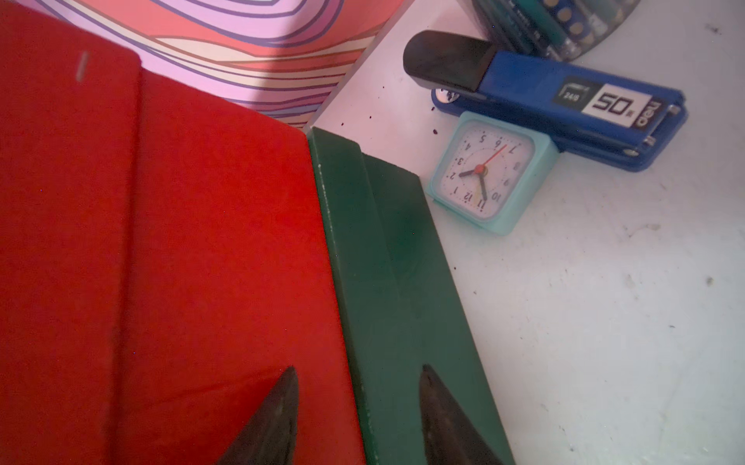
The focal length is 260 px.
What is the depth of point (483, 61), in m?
0.154
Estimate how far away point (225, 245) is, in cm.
10.4
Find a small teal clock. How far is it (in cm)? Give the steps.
Pixel: (498, 160)
Endpoints: (446, 150), (536, 191)
Apparent span = √((536 - 446)² + (191 - 150)²) = 99 px
True span ≈ 6.3 cm
Distance = focal length · true span / apparent span = 260 · 6.3 / 99 = 16.5 cm
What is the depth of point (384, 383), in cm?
12.2
